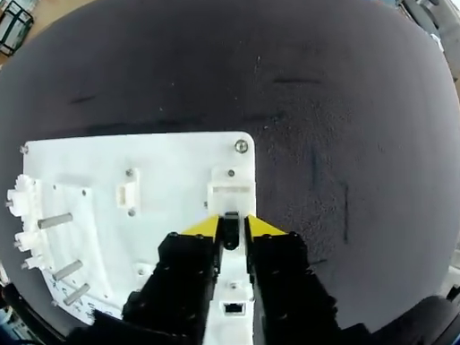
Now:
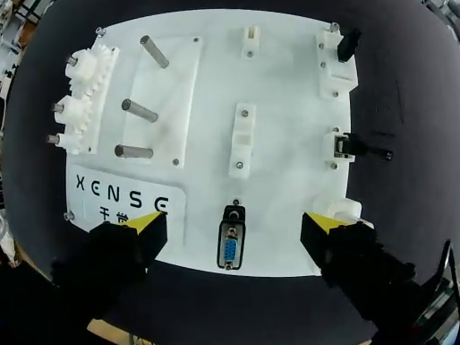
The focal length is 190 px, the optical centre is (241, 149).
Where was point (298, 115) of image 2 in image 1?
hidden
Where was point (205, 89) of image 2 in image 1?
[106, 246]
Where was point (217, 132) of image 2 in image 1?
[126, 281]
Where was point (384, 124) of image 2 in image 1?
[309, 258]
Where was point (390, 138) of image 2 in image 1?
[317, 268]
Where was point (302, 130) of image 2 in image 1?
hidden
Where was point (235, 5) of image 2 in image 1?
[119, 123]
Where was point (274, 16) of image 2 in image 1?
[155, 146]
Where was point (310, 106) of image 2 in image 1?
hidden
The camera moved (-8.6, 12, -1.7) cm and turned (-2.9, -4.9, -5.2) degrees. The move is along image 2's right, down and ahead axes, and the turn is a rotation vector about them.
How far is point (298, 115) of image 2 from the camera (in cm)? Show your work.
Match in image 1: hidden, so can't triangulate
Depth ≈ 14.9 cm
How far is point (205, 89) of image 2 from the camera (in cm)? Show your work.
Match in image 1: (106, 246)
Lens distortion: too large to triangulate
Depth ≈ 15.2 cm
